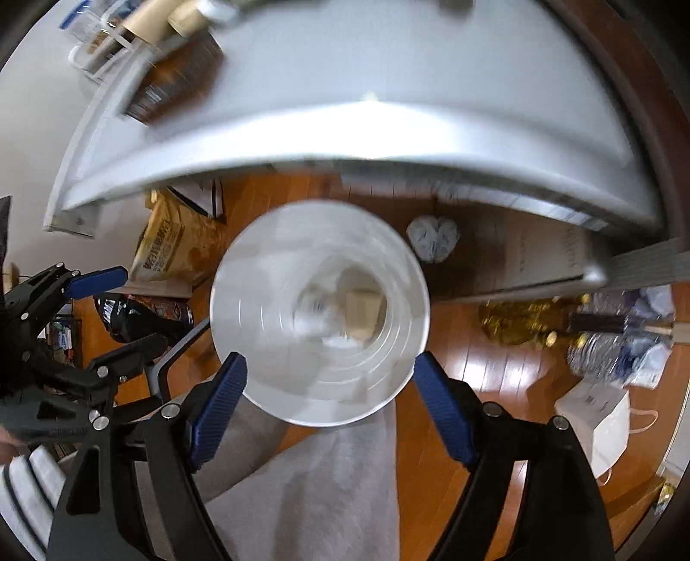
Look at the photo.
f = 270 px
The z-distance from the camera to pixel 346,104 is 3 in.
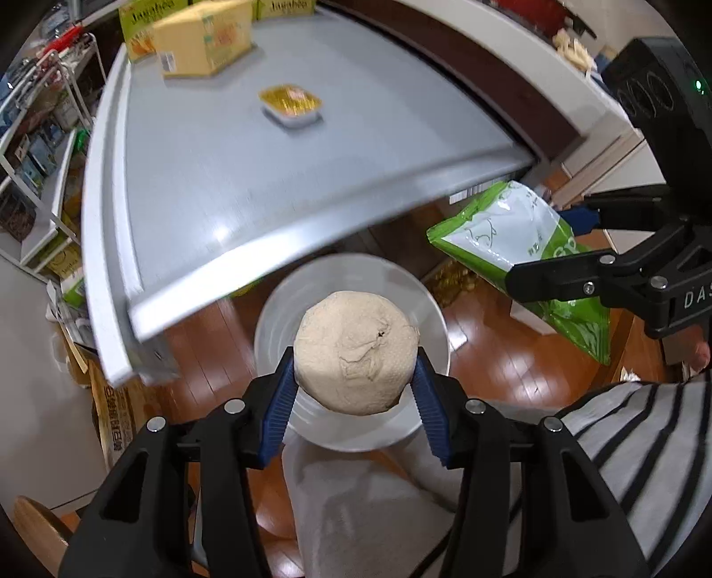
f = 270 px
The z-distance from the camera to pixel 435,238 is 5 in.
